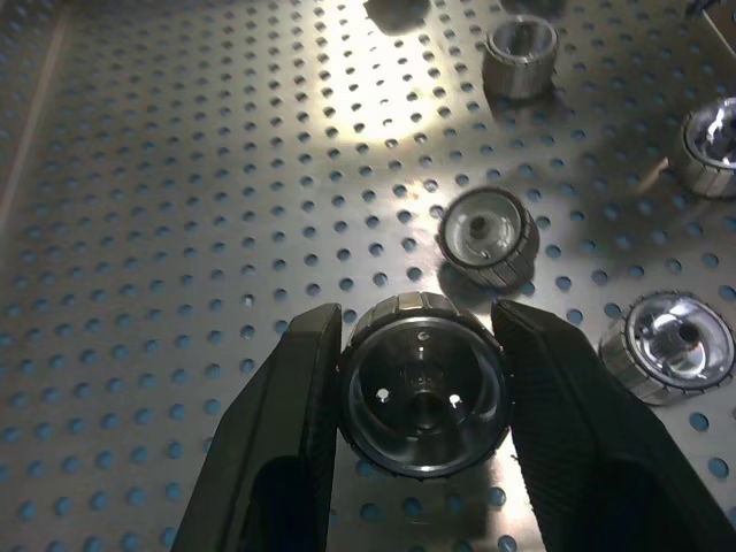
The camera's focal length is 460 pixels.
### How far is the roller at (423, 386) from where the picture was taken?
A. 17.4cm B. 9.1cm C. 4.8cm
B. 9.1cm

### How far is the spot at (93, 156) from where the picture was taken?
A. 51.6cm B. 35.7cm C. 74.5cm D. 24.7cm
D. 24.7cm

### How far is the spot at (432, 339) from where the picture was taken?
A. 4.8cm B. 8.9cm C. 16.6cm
B. 8.9cm

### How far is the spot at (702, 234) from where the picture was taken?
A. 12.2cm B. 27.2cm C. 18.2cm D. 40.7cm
C. 18.2cm

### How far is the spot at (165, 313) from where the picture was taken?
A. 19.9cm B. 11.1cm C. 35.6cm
A. 19.9cm

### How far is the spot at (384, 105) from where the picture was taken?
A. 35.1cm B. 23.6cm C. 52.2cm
B. 23.6cm

